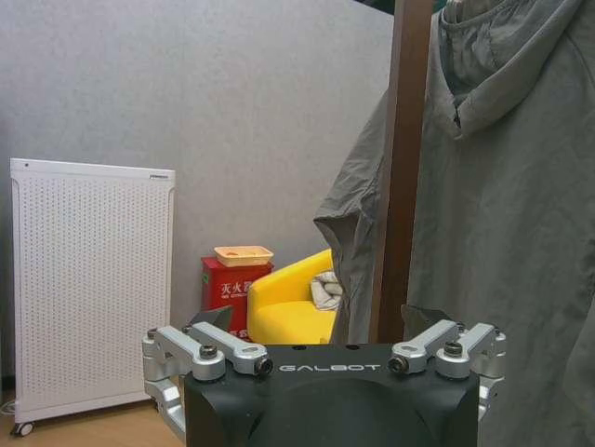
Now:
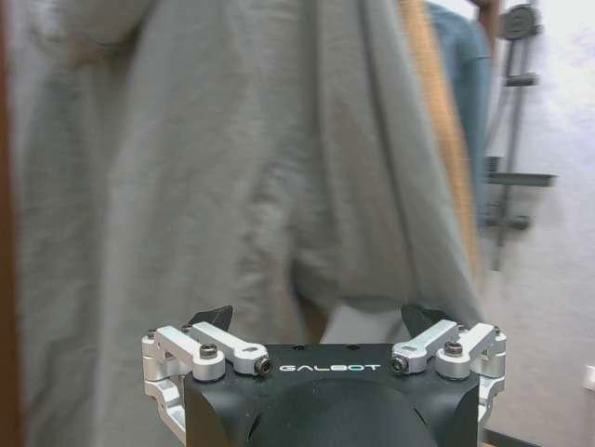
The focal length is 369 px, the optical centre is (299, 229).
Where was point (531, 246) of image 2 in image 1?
out of view
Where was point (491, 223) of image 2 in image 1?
out of view
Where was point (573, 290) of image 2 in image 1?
out of view
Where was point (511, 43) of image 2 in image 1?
out of view
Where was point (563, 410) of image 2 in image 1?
out of view
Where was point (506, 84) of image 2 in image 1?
out of view
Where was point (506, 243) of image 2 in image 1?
out of view
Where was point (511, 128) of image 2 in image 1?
out of view
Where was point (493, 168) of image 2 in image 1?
out of view
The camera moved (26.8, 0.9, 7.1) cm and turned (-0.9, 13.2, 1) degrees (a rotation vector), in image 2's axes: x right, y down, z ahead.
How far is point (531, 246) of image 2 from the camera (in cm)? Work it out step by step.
Match in image 1: out of view, so can't triangulate
Depth ≈ 143.4 cm
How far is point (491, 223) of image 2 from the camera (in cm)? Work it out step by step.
Match in image 1: out of view, so can't triangulate
Depth ≈ 142.0 cm
